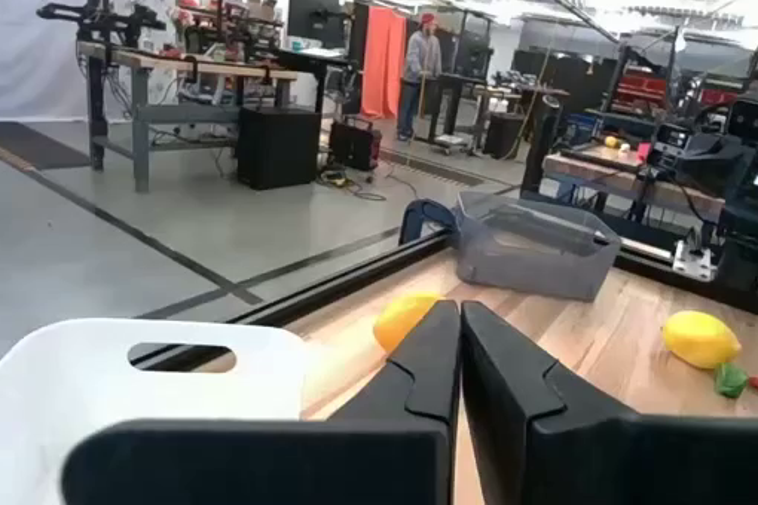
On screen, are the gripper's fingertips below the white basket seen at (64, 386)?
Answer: no
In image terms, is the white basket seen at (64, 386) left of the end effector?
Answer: yes
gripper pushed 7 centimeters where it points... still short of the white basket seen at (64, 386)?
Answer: yes
